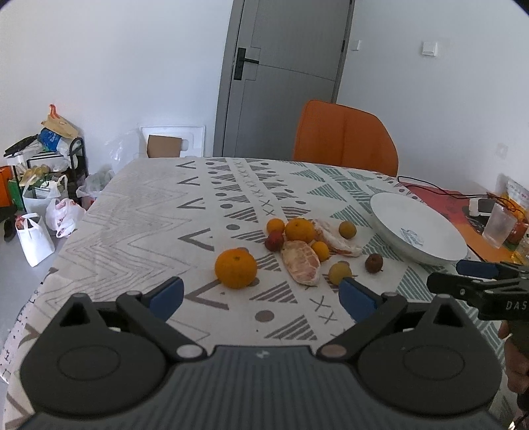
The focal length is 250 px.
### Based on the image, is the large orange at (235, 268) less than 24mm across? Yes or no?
no

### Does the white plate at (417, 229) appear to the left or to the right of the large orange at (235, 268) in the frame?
right

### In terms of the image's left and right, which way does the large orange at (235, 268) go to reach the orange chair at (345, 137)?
right

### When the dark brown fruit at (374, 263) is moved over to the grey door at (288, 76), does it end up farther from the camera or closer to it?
farther

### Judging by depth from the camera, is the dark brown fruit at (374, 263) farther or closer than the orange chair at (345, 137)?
closer

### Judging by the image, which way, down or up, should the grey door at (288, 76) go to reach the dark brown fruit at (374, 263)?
down

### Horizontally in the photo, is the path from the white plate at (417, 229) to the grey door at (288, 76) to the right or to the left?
left

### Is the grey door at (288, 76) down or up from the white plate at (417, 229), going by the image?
up

